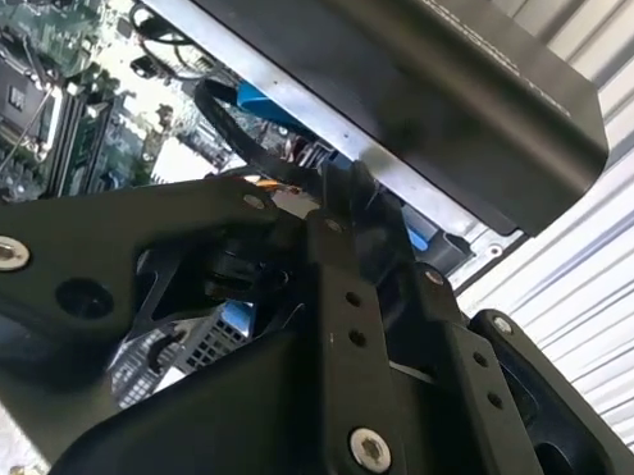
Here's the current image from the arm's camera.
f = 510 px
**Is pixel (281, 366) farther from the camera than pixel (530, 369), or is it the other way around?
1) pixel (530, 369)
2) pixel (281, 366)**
1)

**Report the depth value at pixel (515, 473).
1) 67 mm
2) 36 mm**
1)

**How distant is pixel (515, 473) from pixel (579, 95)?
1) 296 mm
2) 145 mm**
2)

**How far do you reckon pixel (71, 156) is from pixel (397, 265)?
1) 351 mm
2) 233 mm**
1)

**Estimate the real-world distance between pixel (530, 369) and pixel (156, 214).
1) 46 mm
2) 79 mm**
2)

